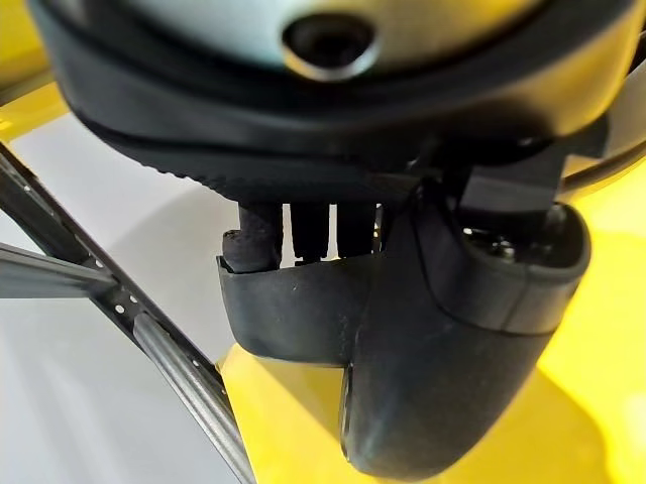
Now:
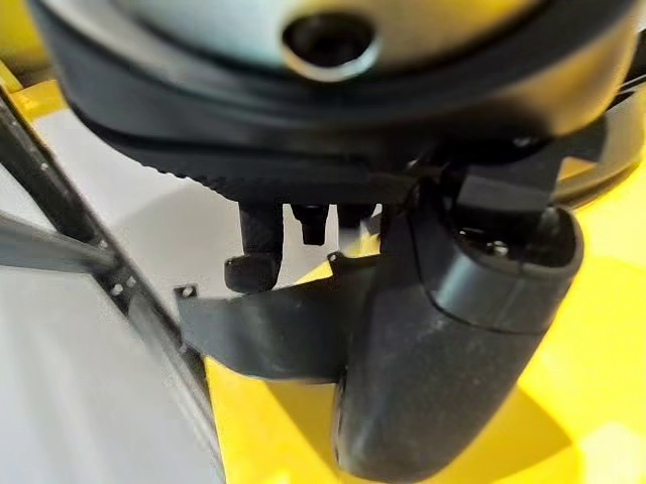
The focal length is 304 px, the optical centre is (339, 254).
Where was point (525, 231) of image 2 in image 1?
on the gripper
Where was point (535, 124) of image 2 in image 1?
on the gripper
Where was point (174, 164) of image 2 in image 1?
on the gripper
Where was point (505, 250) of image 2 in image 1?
on the gripper
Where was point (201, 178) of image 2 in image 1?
on the gripper
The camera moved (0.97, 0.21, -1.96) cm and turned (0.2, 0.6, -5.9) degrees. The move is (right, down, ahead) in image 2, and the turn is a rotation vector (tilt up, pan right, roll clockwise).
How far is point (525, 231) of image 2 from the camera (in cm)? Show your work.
Same point in image 1: it moves with the camera, so can't triangulate
Depth by eye ≈ 6.1 cm
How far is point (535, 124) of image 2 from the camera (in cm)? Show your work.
Same point in image 1: it moves with the camera, so can't triangulate
Depth by eye ≈ 5.1 cm
